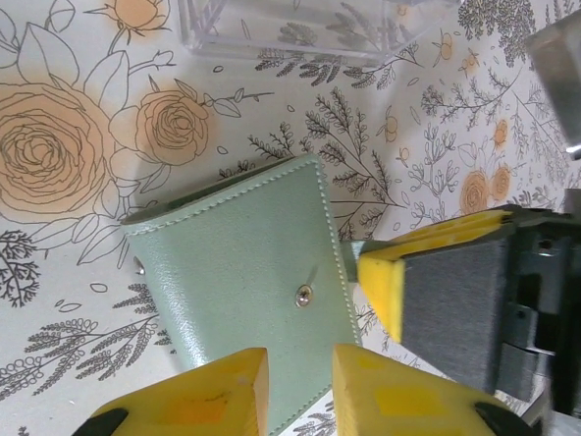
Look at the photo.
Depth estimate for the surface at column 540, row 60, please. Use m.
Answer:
The camera is 0.111 m from the surface at column 540, row 60.
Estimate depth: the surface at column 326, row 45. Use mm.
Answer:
It's roughly 172 mm from the lens.
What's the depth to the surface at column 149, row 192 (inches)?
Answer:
5.3 in, roughly.
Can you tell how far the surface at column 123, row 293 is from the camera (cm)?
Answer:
Roughly 13.3 cm.
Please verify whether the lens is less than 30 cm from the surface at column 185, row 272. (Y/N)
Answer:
Y
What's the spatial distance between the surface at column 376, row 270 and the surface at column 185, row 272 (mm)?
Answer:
Best guess: 75 mm.
